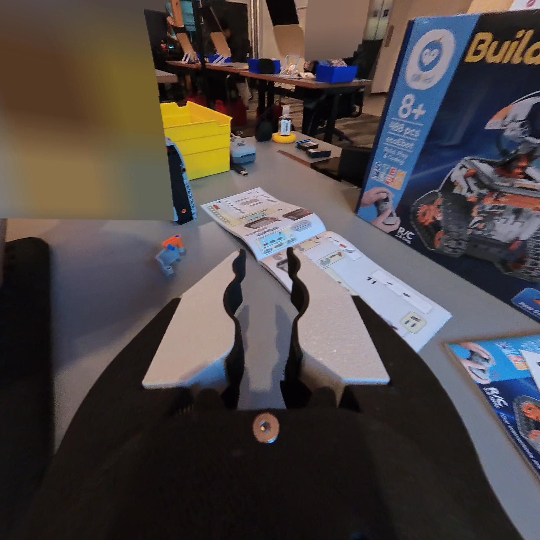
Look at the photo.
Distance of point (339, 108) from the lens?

approx. 2.536 m

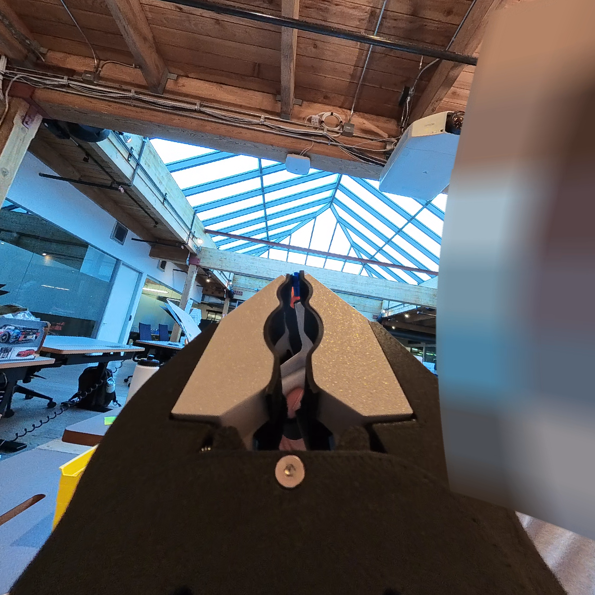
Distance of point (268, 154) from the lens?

approx. 2.539 m

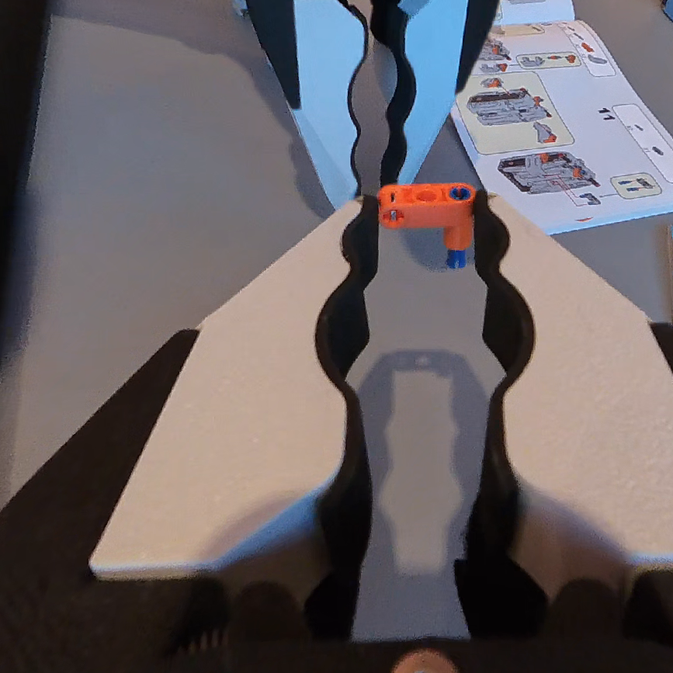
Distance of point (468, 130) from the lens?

approx. 0.334 m

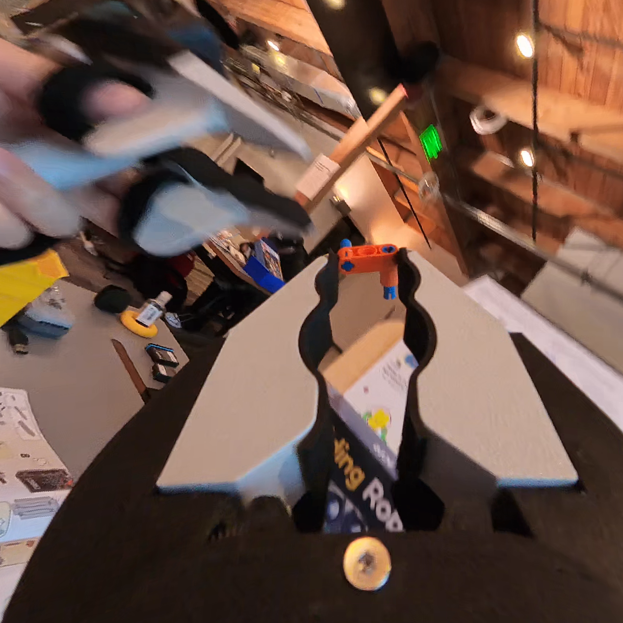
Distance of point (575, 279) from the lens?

approx. 4.138 m

